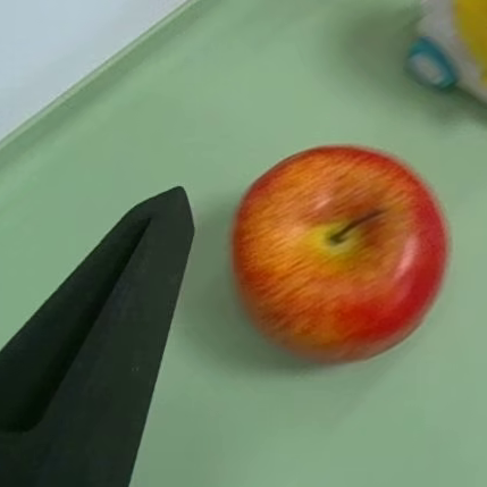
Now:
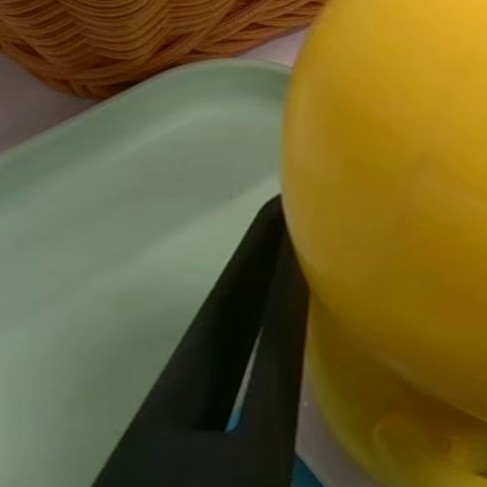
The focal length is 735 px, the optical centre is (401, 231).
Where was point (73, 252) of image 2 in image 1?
out of view
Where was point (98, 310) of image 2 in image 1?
[338, 11]
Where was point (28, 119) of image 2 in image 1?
out of view
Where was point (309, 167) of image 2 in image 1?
out of view
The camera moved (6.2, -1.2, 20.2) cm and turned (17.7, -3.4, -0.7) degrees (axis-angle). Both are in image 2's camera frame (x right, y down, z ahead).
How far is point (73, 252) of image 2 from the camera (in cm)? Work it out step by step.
In image 1: out of view, so can't triangulate
Depth by eye ≈ 17.7 cm
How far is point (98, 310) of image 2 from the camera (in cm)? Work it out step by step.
In image 1: (338, 11)
Lens distortion: small
Without the rotation = (338, 11) rotated by (-17.7, 3.4, 0.7) degrees = (385, 244)
Disparity in x = 385 - 98 = 287 px
Pixels from centre = 385 - 401 = -16 px
Depth = (focal length × move right - pixels from centre × move ahead) / disparity = (735 × 6.2 - (-16) × 20.2) / 287 = (4557 - (-323.2)) / 287 = 4880.2 / 287 = 17.0 cm
